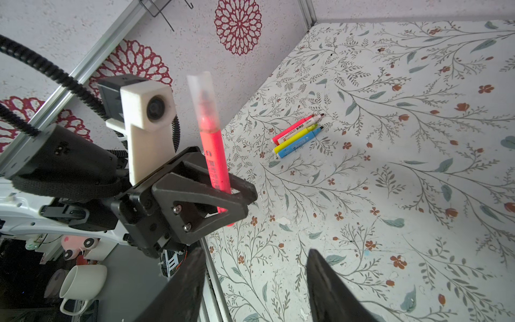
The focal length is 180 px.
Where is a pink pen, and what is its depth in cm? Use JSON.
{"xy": [201, 83], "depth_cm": 10.9}
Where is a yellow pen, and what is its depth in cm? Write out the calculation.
Pixel: (312, 128)
Endpoints: (274, 151), (317, 123)
Apparent size = √((317 − 274)² + (151 − 123)²) = 51 px
Physical size ≈ 11.8 cm
Distance = focal length × physical size ÷ apparent size = 180 × 11.8 ÷ 51 = 41.6 cm
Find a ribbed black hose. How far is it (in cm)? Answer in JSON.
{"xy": [47, 67], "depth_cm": 12.8}
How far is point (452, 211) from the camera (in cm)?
24.3
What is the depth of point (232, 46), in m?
0.614
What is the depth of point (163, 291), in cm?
6.6
